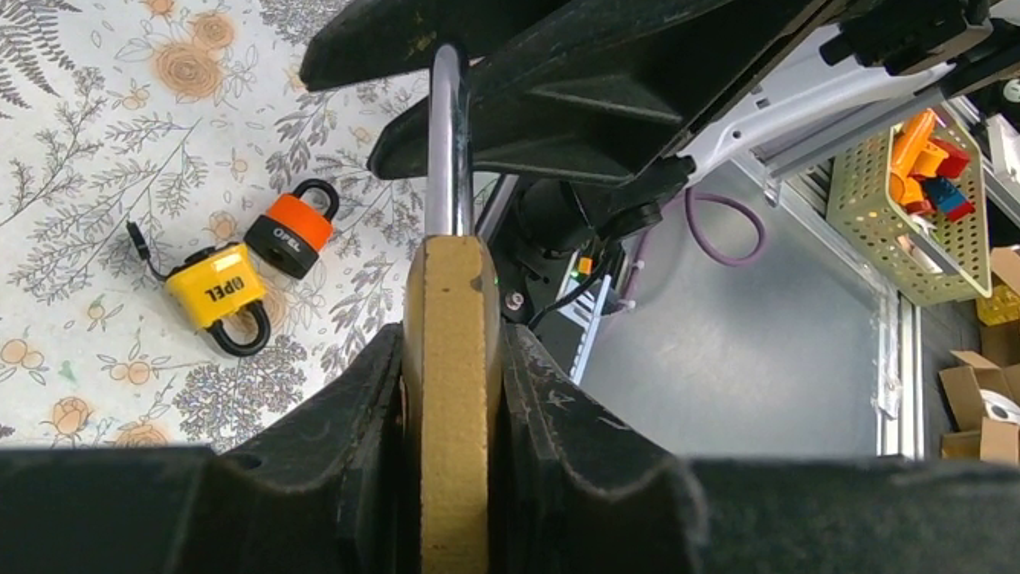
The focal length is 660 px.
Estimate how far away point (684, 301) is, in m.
0.623
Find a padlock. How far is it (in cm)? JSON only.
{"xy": [289, 232], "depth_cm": 41.7}
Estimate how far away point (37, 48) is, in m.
0.403
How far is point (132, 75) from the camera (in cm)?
42.8
